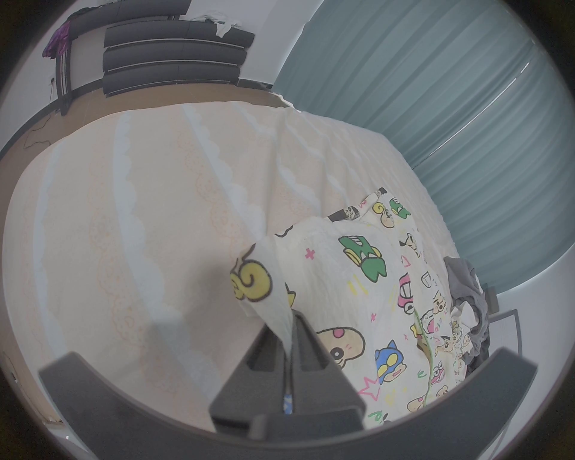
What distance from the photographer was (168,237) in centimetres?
7.8

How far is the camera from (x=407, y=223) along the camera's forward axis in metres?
0.24

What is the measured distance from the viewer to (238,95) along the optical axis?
1109 millimetres

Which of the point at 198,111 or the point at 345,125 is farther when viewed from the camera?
the point at 345,125

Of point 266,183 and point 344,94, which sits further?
point 344,94

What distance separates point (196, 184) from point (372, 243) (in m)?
0.15

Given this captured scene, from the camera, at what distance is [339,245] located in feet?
0.34

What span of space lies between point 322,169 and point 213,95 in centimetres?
143.0

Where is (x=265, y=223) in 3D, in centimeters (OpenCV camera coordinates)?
(-1.6, -0.4, 11.5)

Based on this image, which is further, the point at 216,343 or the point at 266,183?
the point at 266,183

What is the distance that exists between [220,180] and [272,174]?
52mm

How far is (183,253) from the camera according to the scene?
0.08m

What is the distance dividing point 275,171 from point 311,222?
7.3 centimetres

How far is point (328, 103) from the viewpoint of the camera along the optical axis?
3.938 ft

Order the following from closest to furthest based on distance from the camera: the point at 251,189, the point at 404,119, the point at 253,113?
the point at 251,189 < the point at 253,113 < the point at 404,119

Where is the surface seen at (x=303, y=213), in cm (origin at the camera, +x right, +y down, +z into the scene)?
(1.5, -1.5, 14.0)

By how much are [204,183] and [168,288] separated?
77 millimetres

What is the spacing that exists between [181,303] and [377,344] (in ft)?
0.50

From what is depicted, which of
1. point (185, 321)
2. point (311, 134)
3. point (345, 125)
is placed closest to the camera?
point (185, 321)

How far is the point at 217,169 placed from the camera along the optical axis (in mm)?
117

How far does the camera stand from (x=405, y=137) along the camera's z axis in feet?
3.02

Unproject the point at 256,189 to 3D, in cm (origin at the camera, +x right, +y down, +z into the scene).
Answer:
(-2.6, -3.4, 12.6)

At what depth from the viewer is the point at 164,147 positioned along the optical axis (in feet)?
0.33
